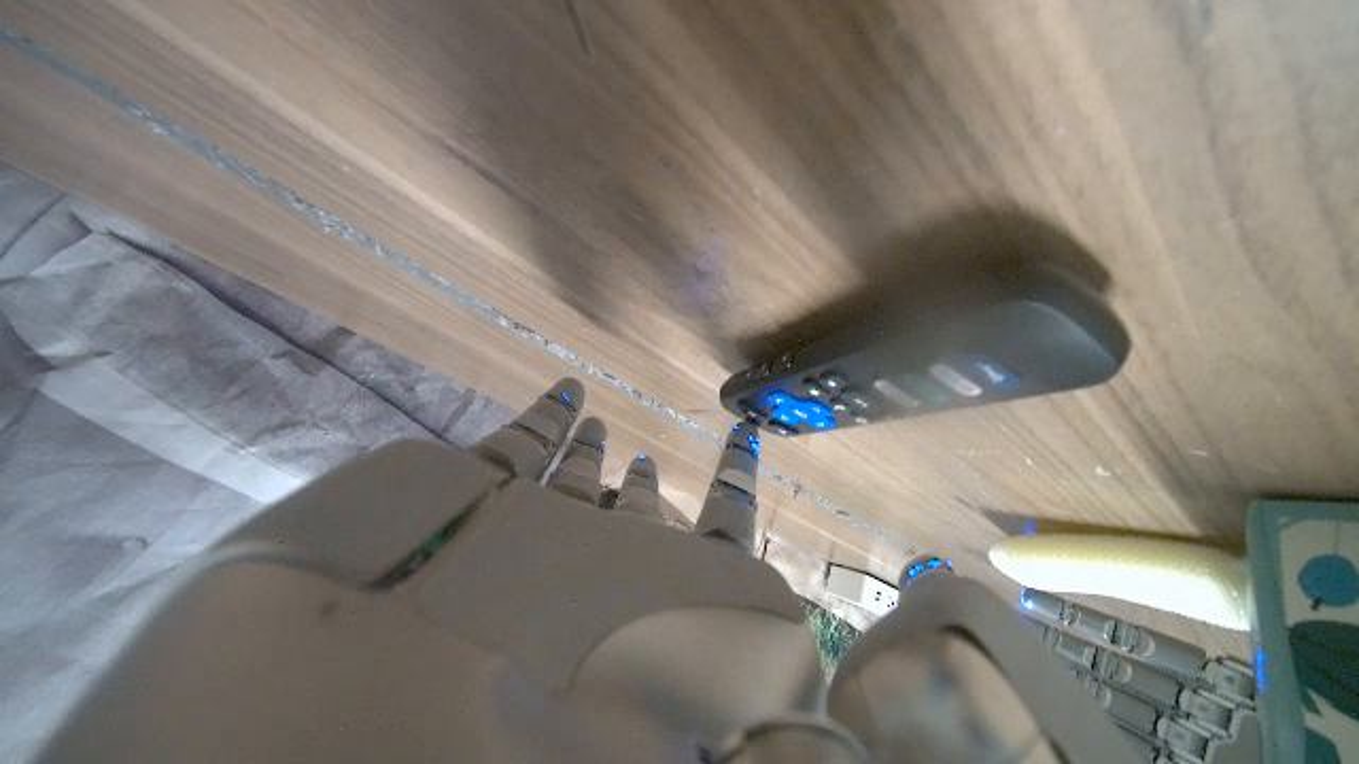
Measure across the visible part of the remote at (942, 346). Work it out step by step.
Real size ≈ 12.2 cm
Edge pixels: (724, 385), (1113, 316)
Size in the image = √((1113 - 724)² + (385 - 316)²) = 395 px
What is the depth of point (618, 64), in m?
0.100
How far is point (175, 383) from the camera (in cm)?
37.0
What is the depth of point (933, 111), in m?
0.086
